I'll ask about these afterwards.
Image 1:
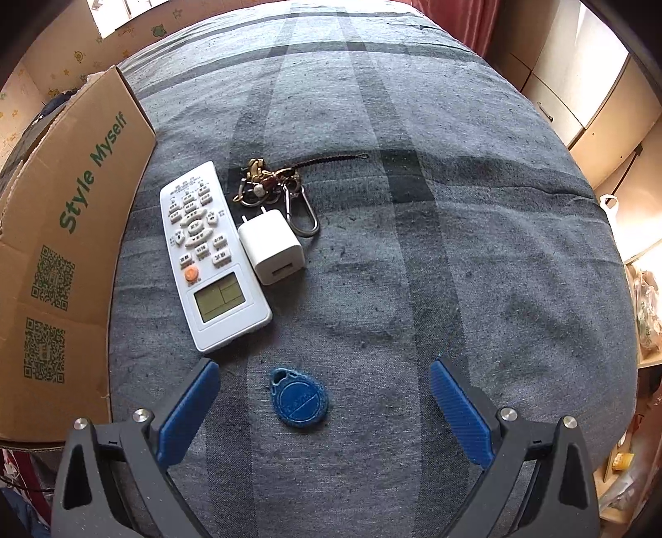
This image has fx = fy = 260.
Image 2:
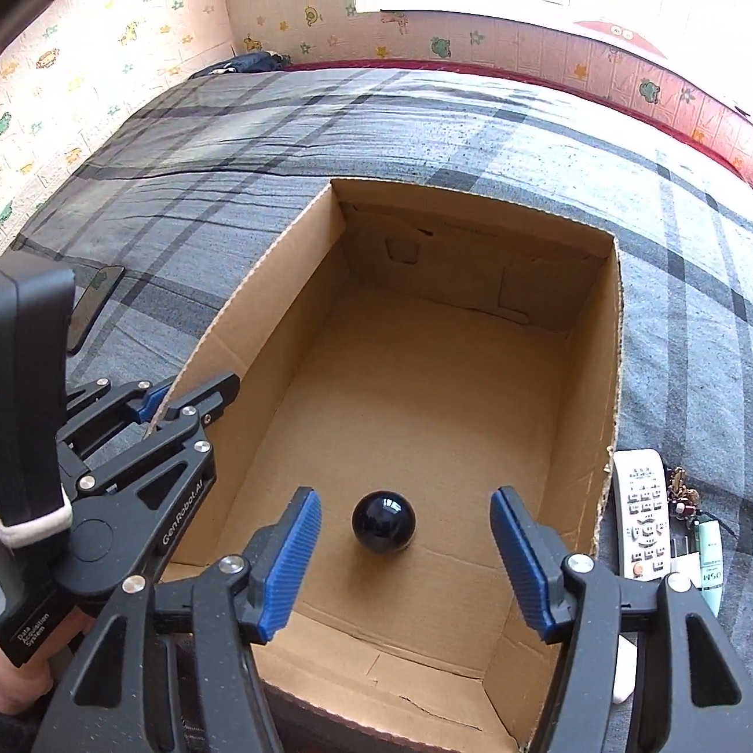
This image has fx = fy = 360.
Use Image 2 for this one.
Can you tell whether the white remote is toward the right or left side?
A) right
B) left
A
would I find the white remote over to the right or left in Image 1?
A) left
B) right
A
